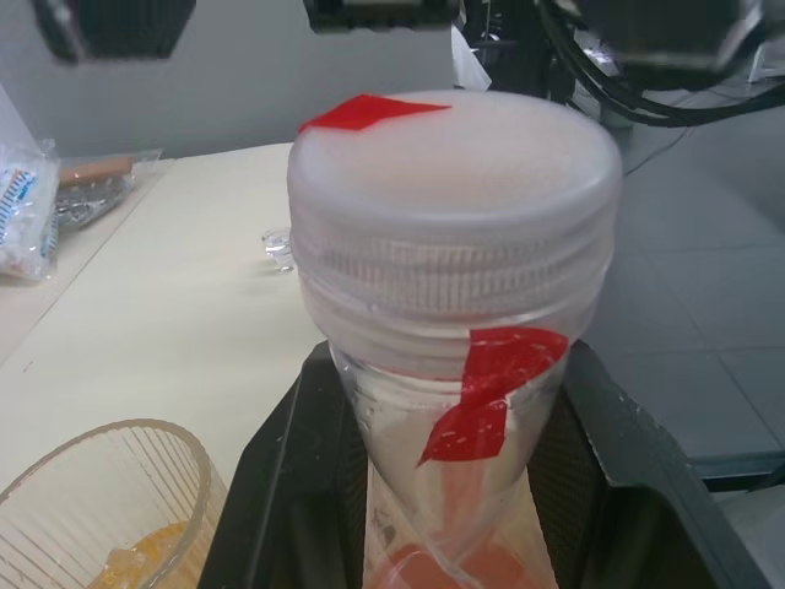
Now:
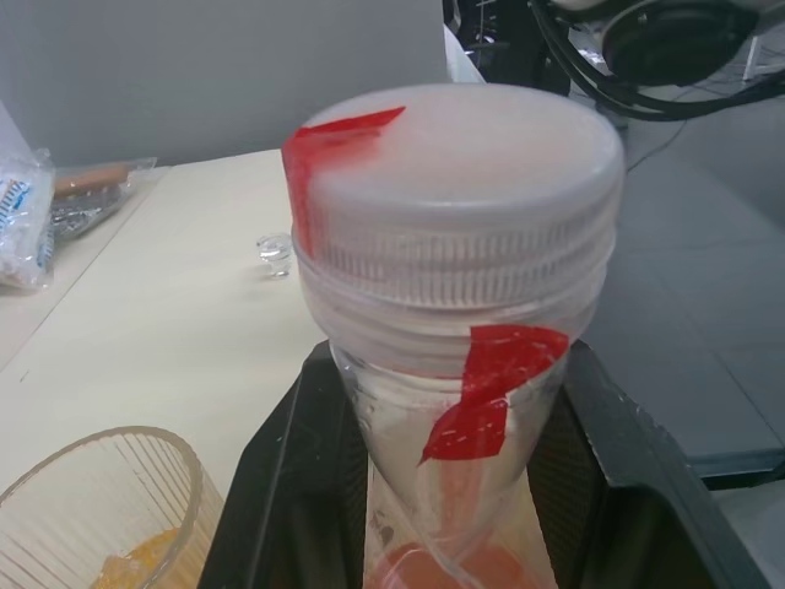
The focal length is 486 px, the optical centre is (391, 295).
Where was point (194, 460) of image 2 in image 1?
[202, 454]
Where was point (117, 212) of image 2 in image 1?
[121, 204]
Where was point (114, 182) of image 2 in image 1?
[118, 173]
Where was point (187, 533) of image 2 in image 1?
[195, 527]
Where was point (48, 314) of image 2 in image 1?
[52, 305]
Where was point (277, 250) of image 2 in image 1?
[282, 245]
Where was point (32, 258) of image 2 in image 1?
[36, 248]
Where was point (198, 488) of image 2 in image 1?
[207, 483]
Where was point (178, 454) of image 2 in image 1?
[186, 448]
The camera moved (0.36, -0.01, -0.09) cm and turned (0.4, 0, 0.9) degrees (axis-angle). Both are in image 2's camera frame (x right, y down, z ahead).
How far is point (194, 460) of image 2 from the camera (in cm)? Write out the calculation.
In image 1: (202, 454)
Lens distortion: small
Without the rotation = (202, 454) rotated by (-0.4, 0, -0.9) degrees = (204, 461)
Shift in x = 204 - 194 = 10 px
Pixels from centre = 204 - 391 = -187 px
Depth = (focal length × move right - pixels from centre × move ahead) / shift = (486 × 0.36 - (-187) × (-0.09)) / 10 = (174.96 - 16.83) / 10 = 158.13 / 10 = 15.8 cm
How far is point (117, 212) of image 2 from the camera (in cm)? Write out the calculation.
In image 1: (121, 204)
Lens distortion: small
Without the rotation = (121, 204) rotated by (-0.4, 0, -0.9) degrees = (120, 212)
Shift in x = 120 - 117 = 3 px, too small to triangulate
Depth by eye ≈ 54.2 cm
